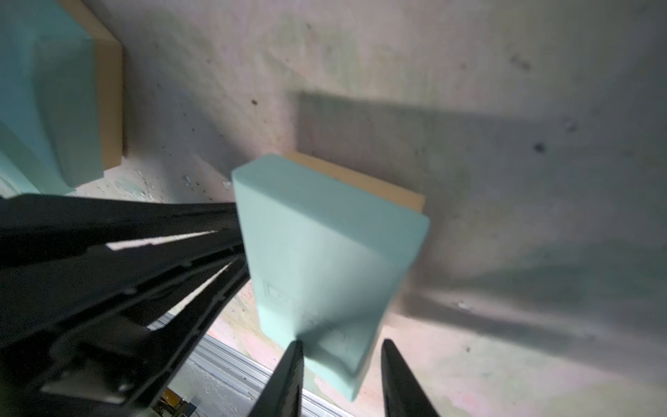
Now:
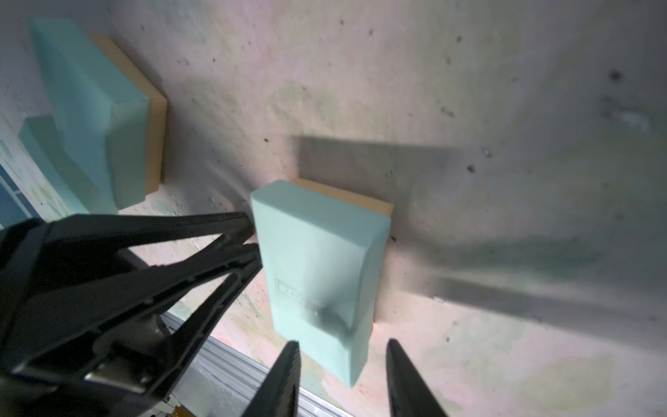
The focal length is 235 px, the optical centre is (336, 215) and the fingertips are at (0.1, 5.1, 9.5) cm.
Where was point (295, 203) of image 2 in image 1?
[295, 190]
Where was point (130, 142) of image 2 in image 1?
[73, 99]
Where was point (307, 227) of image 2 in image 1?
[315, 227]
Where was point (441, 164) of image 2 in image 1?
[497, 140]
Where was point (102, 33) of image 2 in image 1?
out of view
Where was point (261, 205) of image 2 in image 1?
[247, 190]
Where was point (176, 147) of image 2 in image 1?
[139, 110]
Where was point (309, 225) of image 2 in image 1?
[318, 225]
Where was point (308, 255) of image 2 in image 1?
[311, 260]
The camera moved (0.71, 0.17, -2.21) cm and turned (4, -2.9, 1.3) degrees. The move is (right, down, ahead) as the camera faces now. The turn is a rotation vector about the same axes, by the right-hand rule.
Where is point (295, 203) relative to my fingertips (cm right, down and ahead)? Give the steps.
In image 1: (295, 190)
Lens distortion: small
Corrected for the turn = (295, 190) rotated by (-4, 2.9, -1.3) degrees = (307, 207)
Disparity in x = 307 − 295 = 12 px
Pixels from centre = 307 − 336 = -29 px
Depth = (focal length × move right − pixels from centre × move ahead) / disparity = (235 × 0.71 − (-29) × (-2.21)) / 12 = (166.85 − 64.09) / 12 = 102.76 / 12 = 8.6 cm
Right of the camera = (x − centre x) × depth / focal length = (295 − 336) × 8.6 / 235 = -1.5 cm
Down from the camera = (y − centre y) × depth / focal length = (203 − 215) × 8.6 / 235 = -0.4 cm
Offset = (right, down, depth) − fingertips = (-1.5, -0.4, 8.6) − (0.1, 5.1, 9.5) = (-1.6, -5.5, -0.9) cm
Is that point where the fingertips would close? no
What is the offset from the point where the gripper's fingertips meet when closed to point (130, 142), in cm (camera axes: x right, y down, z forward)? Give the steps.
In image 1: (73, 99)
Lens distortion: small
Corrected for the turn = (73, 99) rotated by (-4, 2.9, -1.3) degrees = (103, 129)
Disparity in x = 103 − 130 = -27 px
Pixels from centre = 103 − 336 = -233 px
Depth = (focal length × move right − pixels from centre × move ahead) / disparity = (235 × 0.71 − (-233) × (-2.21)) / (-27) = (166.85 − 514.93) / (-27) = -348.08 / (-27) = 12.9 cm
Right of the camera ≈ -11.4 cm
Down from the camera ≈ -3.7 cm
Offset = (right, down, depth) − fingertips = (-11.4, -3.7, 12.9) − (0.1, 5.1, 9.5) = (-11.5, -8.8, 3.4) cm
Is that point where the fingertips would close? no
